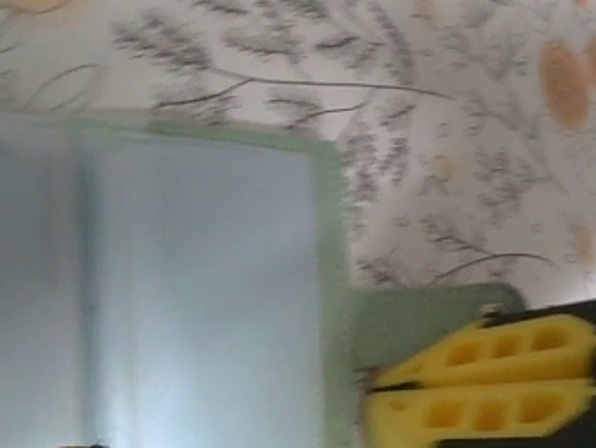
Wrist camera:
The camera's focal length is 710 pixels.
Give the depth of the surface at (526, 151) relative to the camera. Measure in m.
0.267m

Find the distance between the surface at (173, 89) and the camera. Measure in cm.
17.0cm

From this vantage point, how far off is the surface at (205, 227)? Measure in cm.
17.2cm

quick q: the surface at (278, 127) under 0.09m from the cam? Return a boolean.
False

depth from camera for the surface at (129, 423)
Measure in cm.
15.4cm

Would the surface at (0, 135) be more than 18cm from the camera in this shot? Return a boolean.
False

